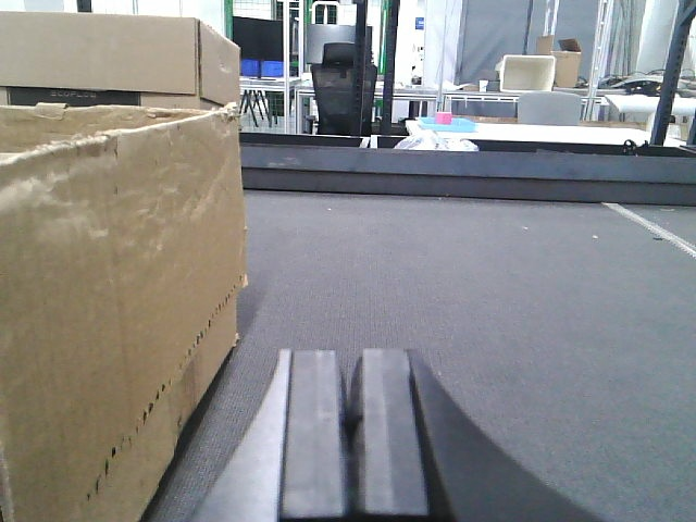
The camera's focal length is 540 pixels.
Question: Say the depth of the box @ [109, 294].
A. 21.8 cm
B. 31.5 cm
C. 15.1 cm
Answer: A

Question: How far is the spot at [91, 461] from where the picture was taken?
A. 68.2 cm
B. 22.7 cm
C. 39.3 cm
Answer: B

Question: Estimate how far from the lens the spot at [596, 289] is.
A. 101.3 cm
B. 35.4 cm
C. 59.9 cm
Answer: C

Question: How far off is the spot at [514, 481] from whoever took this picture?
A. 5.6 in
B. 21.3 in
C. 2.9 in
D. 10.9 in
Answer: C

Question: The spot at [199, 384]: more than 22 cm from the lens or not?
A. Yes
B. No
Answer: A

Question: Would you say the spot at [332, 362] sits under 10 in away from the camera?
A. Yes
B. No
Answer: A

